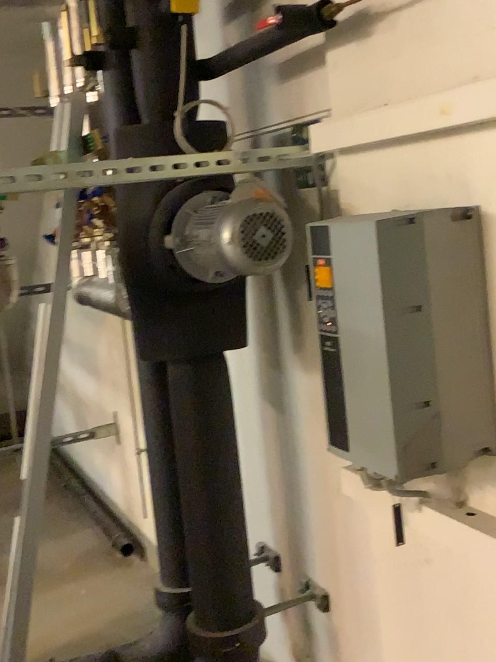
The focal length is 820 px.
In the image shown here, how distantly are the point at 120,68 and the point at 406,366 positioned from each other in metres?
1.23

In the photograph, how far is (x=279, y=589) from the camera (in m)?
2.12

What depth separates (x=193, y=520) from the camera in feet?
6.80

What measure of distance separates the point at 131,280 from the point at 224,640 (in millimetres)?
928

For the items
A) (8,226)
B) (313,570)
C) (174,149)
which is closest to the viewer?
(174,149)

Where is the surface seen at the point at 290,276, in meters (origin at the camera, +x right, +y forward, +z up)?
(0.11, 2.06, 0.14)

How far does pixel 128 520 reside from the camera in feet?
13.1

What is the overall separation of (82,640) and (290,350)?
129cm

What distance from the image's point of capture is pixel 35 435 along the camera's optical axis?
11.5 ft

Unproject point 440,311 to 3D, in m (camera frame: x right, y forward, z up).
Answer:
(0.30, 1.27, 0.03)

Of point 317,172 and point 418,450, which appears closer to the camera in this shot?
point 418,450

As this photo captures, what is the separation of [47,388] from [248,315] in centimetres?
147

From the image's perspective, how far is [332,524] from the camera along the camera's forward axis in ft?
6.91

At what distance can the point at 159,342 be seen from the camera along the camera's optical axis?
6.28 ft

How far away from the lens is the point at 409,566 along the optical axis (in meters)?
1.69

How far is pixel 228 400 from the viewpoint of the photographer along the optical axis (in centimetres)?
226

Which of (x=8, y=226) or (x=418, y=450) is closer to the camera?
(x=418, y=450)

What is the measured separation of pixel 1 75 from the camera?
12.2 ft

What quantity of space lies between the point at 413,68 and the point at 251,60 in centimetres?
50

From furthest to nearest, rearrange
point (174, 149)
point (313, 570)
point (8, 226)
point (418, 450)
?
point (8, 226) → point (313, 570) → point (174, 149) → point (418, 450)

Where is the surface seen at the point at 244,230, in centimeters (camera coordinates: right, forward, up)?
(-1, 156, 19)

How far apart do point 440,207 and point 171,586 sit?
4.52 ft
